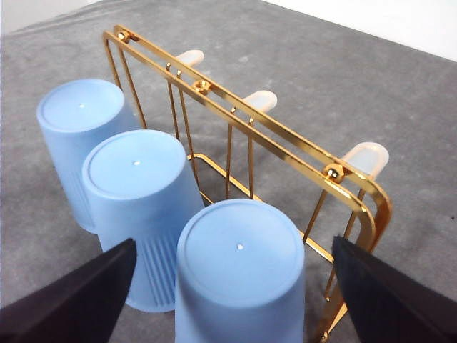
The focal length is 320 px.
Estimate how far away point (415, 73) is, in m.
0.48
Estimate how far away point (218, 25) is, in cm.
62.5
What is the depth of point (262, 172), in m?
0.37
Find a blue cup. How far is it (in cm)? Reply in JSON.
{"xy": [240, 274], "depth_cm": 13.3}
